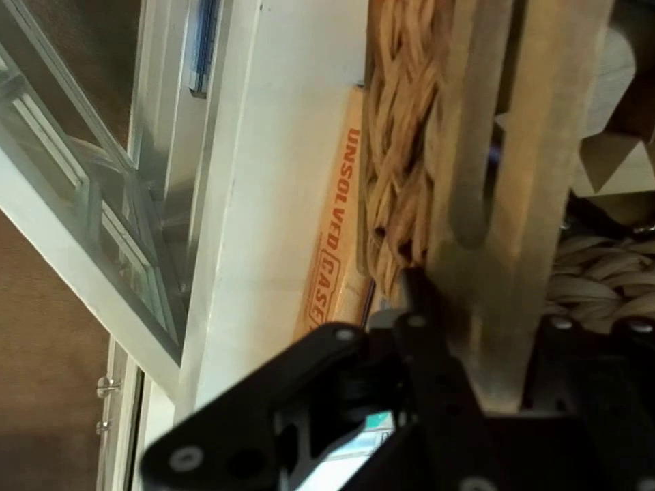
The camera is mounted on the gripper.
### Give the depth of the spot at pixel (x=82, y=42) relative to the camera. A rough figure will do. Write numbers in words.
One thousand one hundred sixty-eight millimetres

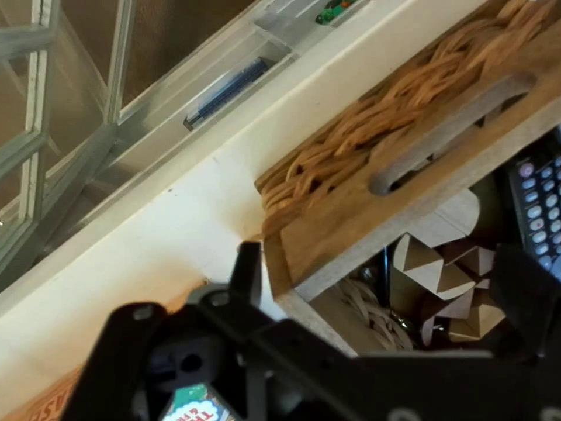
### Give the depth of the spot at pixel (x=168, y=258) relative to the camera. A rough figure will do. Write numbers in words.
Two hundred ninety-one millimetres

